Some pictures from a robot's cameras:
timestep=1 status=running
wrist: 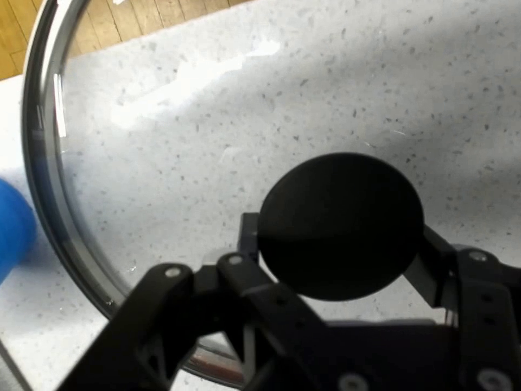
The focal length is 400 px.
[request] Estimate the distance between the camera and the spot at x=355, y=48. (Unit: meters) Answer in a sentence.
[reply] Its depth is about 0.180 m.
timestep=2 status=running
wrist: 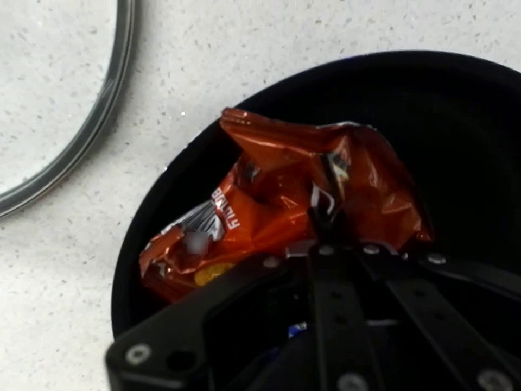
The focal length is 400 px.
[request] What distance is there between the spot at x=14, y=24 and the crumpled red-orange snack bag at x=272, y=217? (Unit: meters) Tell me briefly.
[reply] About 0.163 m.
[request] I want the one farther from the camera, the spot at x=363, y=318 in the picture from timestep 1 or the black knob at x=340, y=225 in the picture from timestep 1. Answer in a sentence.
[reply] That's the spot at x=363, y=318 in the picture from timestep 1.
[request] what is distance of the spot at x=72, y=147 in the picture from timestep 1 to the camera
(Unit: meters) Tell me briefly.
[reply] Maybe 0.203 m.
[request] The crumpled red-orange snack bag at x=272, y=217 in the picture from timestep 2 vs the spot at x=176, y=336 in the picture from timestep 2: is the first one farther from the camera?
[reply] yes
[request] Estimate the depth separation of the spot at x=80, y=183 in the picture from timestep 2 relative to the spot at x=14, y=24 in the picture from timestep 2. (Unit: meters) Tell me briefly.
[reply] Looks like 0.038 m.
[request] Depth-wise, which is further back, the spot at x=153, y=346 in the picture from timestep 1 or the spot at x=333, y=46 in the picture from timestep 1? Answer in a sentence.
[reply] I think the spot at x=333, y=46 in the picture from timestep 1.
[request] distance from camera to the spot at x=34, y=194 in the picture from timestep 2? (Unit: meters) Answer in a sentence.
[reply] The camera is 0.223 m from the spot at x=34, y=194 in the picture from timestep 2.
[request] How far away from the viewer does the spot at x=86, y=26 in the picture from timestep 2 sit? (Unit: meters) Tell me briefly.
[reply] Roughly 0.199 m.
